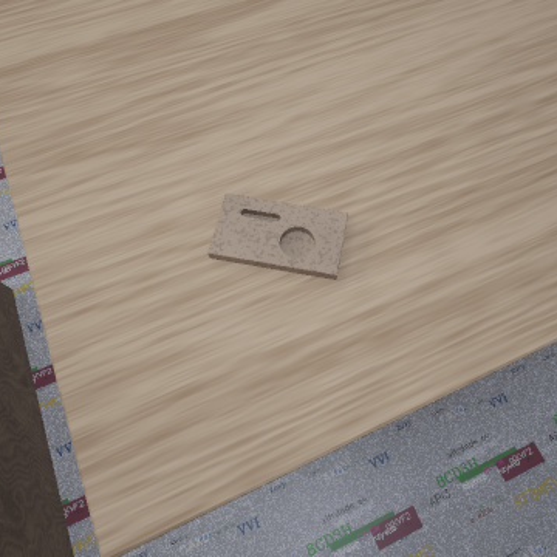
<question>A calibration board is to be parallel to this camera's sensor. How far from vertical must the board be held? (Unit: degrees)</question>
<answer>67</answer>
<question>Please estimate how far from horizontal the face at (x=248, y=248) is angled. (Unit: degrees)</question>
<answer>0</answer>
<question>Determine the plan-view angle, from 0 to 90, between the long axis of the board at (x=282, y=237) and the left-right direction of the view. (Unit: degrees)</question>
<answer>12</answer>
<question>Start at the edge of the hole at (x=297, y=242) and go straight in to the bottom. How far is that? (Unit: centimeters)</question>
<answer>0.7</answer>
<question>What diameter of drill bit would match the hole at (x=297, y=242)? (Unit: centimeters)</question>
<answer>2.7</answer>
